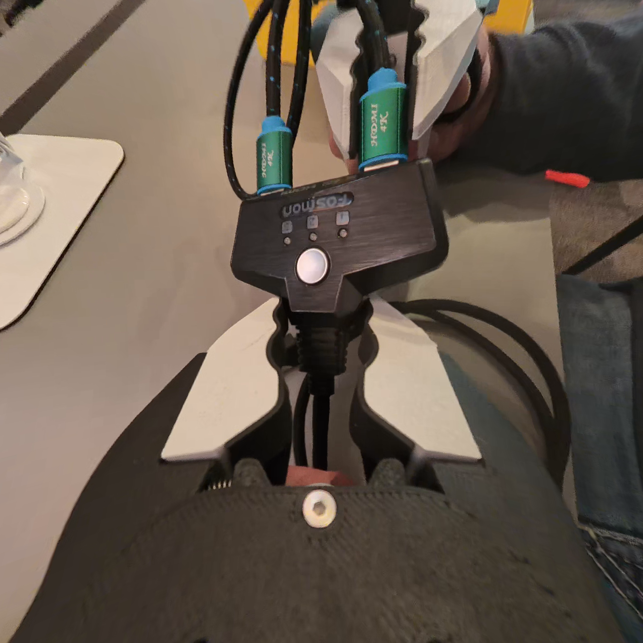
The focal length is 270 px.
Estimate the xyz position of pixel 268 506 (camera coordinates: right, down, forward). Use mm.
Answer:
(-10, 34, 49)

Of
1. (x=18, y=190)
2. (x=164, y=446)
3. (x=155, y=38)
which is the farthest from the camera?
(x=155, y=38)

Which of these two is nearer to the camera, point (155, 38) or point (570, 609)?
point (570, 609)

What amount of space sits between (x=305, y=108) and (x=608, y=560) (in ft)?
1.441

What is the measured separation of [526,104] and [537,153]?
0.140 feet

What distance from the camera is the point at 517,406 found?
0.171 meters

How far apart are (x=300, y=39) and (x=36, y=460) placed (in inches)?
11.53

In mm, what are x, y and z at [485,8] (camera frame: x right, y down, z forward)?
(66, -125, 108)

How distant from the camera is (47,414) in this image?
0.188 m

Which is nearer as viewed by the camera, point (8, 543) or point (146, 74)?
point (8, 543)

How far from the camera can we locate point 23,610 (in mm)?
147

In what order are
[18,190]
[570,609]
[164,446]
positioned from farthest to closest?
[18,190] → [164,446] → [570,609]

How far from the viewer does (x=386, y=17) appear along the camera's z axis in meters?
0.149

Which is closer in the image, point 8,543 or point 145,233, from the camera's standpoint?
point 8,543

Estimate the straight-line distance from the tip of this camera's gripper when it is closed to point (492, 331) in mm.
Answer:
132

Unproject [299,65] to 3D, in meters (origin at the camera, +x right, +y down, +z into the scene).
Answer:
(-0.011, -0.127, 0.134)

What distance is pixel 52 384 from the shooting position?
0.642ft

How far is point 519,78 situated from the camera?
19.9 cm

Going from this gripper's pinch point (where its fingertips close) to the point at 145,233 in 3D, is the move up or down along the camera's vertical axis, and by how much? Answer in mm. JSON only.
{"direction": "up", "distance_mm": 70}

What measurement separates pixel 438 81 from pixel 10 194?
38.0 centimetres

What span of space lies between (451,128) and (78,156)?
14.55 inches

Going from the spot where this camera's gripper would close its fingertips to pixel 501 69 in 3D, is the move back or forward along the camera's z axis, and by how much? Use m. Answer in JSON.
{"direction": "forward", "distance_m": 0.055}

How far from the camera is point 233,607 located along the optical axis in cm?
3.9

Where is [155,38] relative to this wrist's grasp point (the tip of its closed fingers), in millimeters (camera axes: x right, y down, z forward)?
(-234, -390, 238)

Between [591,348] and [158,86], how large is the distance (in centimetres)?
53.5

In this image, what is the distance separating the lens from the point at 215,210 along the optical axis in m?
0.252

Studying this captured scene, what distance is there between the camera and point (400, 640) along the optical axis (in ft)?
0.118
